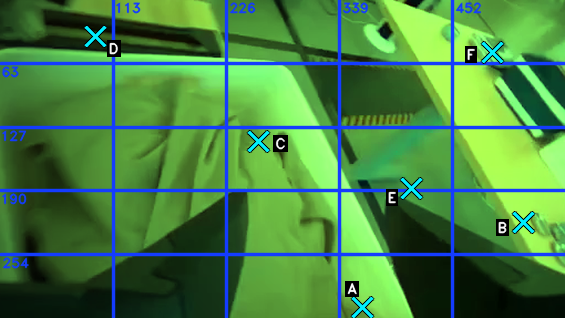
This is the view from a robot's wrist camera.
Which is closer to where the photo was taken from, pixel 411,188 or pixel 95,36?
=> pixel 95,36
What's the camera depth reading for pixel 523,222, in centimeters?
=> 84.4
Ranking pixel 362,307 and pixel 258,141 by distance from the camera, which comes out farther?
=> pixel 258,141
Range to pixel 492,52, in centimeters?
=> 125.8
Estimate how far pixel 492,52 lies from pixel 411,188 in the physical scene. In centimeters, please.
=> 84.9
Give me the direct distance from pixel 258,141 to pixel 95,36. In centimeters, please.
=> 33.9
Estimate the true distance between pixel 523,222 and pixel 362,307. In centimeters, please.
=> 68.4
